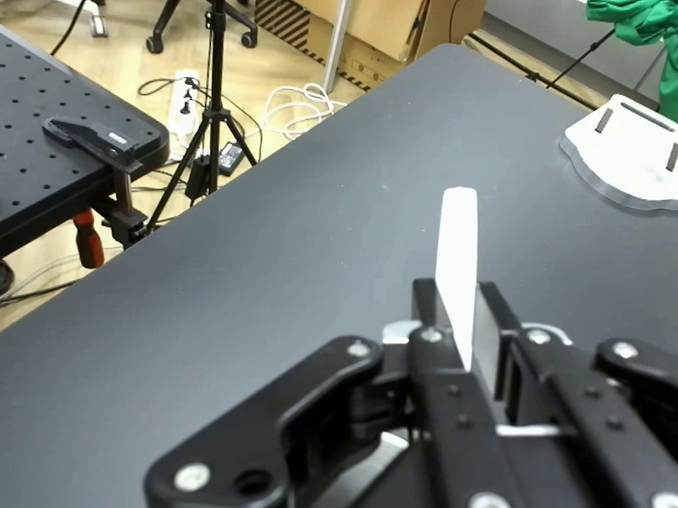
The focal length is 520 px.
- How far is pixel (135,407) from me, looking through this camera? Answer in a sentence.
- Relative to the camera, pixel (135,407) sits at a depth of 37.0 centimetres.
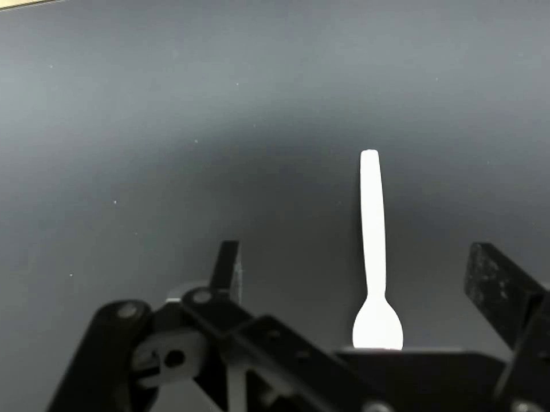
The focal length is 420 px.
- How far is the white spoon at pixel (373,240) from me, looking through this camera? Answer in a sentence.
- Relative to the camera, the white spoon at pixel (373,240) sits at a depth of 25.9 centimetres.
